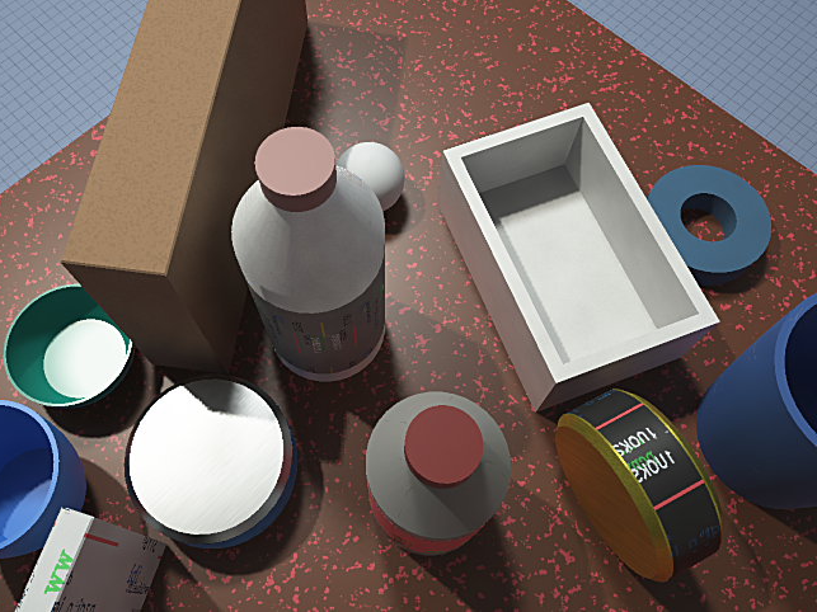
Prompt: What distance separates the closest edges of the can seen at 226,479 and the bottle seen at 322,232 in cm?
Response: 2 cm

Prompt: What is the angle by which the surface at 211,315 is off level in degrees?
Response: 90°

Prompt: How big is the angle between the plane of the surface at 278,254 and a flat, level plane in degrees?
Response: 60°

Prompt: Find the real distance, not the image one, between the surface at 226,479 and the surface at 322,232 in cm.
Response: 15 cm

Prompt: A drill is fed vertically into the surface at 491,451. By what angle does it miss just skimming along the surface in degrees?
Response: 36°

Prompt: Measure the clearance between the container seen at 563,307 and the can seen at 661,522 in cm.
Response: 1 cm

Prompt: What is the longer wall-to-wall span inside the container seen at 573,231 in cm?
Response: 13 cm

